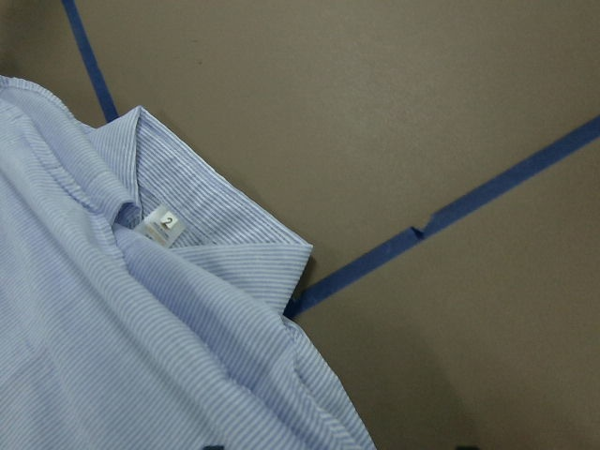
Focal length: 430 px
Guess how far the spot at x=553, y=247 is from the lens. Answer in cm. Looks like 20.4 cm.
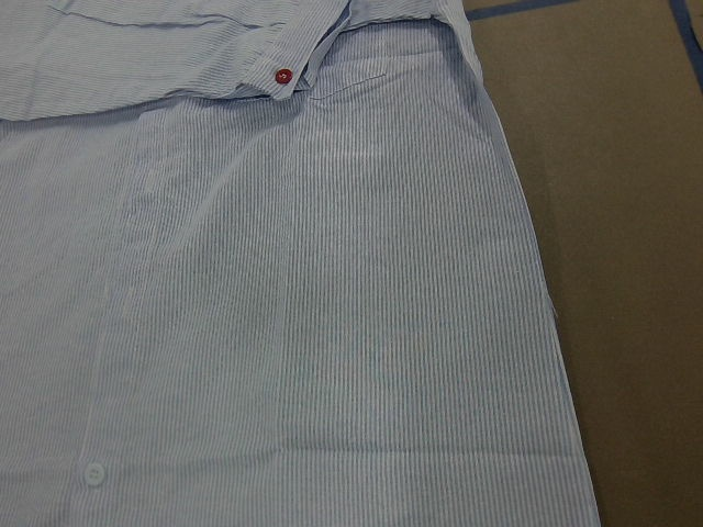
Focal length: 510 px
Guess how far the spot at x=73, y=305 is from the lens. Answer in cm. Looks like 34.8 cm.
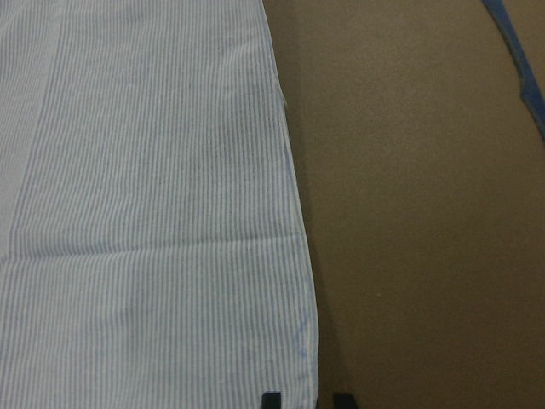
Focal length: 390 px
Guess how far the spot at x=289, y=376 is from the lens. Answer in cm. Looks like 16.4 cm.
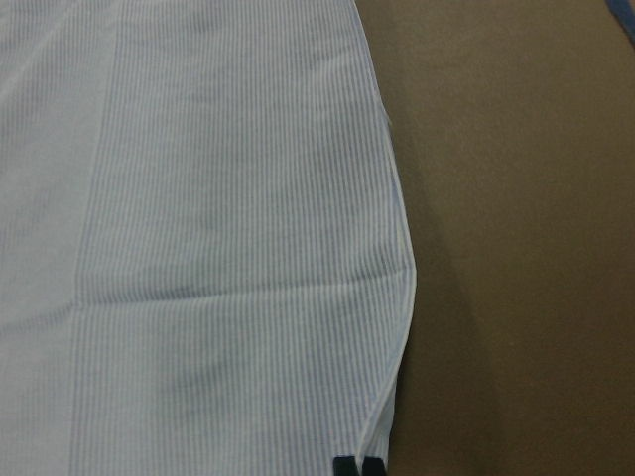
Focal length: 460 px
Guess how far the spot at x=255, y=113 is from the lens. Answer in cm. Looks like 23.9 cm.
